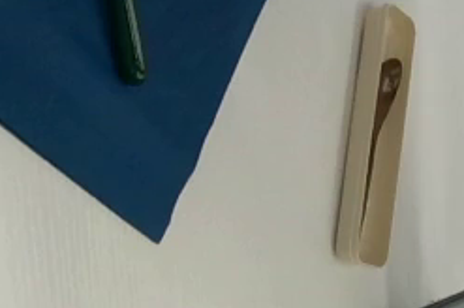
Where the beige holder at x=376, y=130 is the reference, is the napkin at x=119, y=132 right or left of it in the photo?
left
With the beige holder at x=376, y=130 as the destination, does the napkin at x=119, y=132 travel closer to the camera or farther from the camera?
farther
